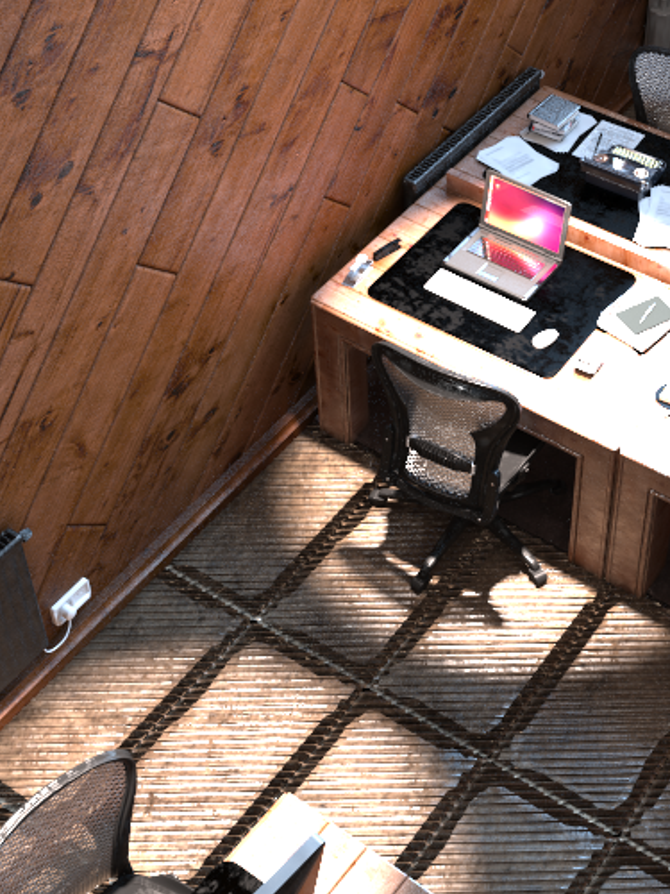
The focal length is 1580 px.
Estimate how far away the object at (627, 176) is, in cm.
667.4
